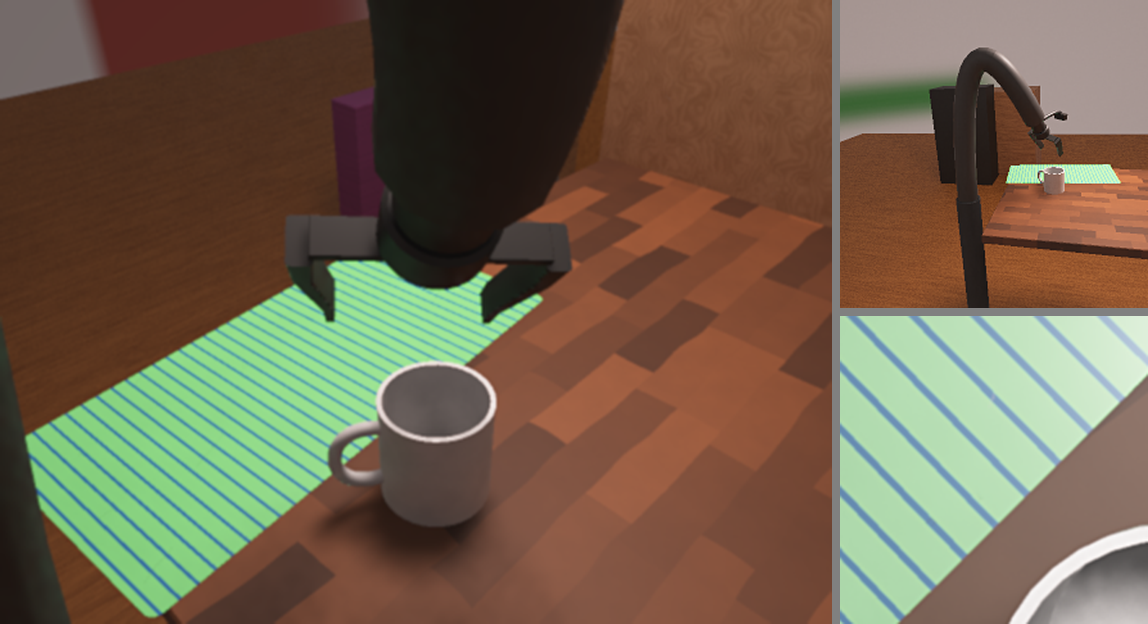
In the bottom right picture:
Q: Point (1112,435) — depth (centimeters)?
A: Around 26.7 centimeters.
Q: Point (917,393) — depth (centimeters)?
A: Around 27.8 centimeters.
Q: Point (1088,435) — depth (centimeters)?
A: Around 26.9 centimeters.
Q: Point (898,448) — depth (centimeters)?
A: Around 27.8 centimeters.
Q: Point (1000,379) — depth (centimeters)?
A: Around 27.4 centimeters.
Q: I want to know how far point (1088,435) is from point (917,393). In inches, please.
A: I get 2.2 inches.
